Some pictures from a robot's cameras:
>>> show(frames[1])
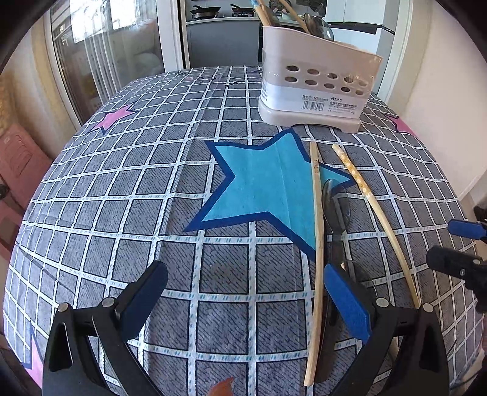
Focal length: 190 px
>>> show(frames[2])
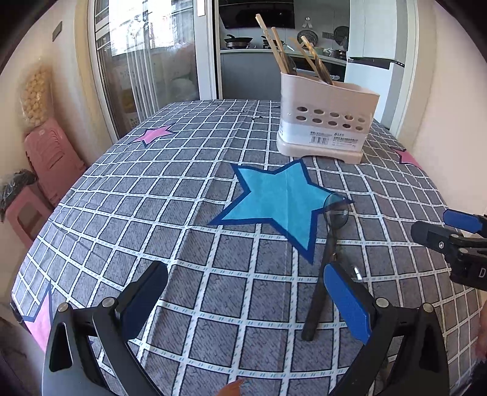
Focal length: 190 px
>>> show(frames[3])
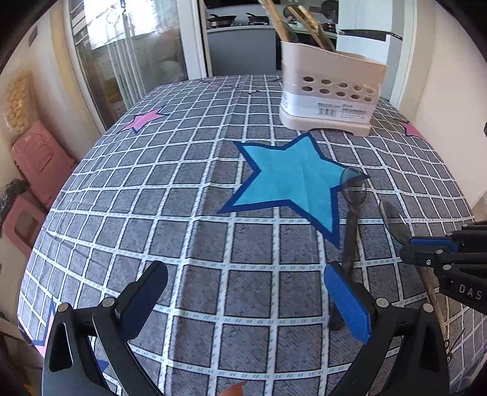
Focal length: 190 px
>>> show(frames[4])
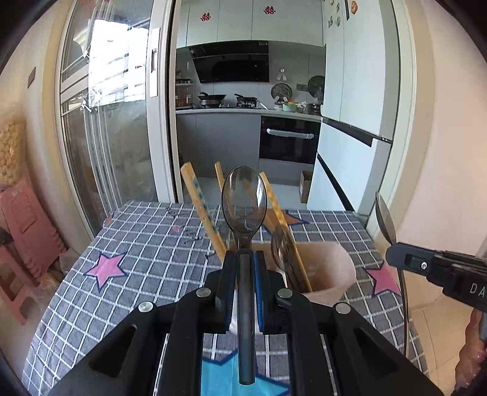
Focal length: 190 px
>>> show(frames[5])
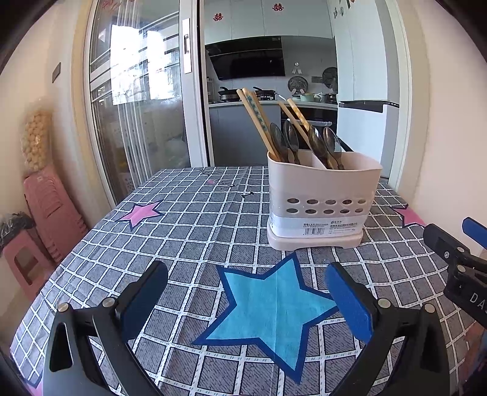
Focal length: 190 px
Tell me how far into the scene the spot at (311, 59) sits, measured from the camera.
1.661 m
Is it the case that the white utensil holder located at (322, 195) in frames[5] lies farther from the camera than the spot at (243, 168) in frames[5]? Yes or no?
no
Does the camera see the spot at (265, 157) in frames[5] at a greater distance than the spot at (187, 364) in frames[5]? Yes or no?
yes
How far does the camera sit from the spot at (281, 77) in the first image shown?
0.174 m
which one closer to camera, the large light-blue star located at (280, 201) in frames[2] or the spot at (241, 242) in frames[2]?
the spot at (241, 242) in frames[2]
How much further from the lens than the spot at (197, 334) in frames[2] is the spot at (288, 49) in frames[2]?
1.302 m
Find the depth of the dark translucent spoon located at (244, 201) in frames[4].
0.130 m
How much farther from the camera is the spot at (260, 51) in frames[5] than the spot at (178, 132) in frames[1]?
1.459 m
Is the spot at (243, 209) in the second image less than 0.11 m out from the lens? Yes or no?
no
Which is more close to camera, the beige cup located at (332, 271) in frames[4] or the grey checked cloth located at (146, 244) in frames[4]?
the beige cup
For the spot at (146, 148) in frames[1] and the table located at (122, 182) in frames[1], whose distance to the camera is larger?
the spot at (146, 148) in frames[1]
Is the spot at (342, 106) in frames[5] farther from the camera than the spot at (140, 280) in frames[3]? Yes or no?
yes
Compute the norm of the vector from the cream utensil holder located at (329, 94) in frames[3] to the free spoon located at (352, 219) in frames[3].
0.171 m
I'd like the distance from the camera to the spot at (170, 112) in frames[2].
0.503 m
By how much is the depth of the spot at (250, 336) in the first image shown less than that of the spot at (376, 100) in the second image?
0.094 m
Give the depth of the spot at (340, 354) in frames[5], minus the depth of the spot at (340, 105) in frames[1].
-0.071 m
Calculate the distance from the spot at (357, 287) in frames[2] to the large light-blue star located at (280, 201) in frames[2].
0.154 m
